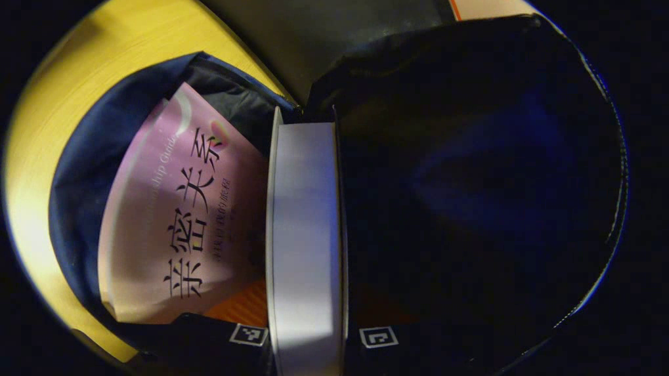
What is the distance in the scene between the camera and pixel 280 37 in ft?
0.775

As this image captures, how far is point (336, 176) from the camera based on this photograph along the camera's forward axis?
3.99 inches

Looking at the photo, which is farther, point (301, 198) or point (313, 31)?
point (313, 31)

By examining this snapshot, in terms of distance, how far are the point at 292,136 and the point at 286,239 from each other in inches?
2.38

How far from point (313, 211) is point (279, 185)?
22mm

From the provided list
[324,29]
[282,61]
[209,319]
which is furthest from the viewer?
[282,61]

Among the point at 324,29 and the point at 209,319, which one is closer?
the point at 209,319

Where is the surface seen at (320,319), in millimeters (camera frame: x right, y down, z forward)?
(-5, 70, 81)

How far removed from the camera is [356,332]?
0.234 ft

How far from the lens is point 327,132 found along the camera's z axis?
4.28 inches

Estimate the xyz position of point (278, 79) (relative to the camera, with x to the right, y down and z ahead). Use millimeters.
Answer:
(-101, -231, 335)

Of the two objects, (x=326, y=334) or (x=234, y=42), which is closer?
(x=326, y=334)

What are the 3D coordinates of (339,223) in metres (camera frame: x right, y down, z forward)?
(0.002, 0.018, 0.094)

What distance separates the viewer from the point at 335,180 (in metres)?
0.100

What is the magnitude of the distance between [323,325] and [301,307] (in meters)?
0.016

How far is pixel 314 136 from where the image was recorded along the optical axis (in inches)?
4.25

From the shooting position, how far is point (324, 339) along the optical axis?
0.077 metres

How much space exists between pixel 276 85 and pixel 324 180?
32.5 centimetres

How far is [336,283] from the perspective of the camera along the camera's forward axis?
0.086 m

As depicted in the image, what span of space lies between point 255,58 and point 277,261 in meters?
0.359

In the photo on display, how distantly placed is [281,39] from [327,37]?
0.239 ft

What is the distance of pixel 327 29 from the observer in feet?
0.711

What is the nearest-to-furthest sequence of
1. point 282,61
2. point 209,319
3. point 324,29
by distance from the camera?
1. point 209,319
2. point 324,29
3. point 282,61
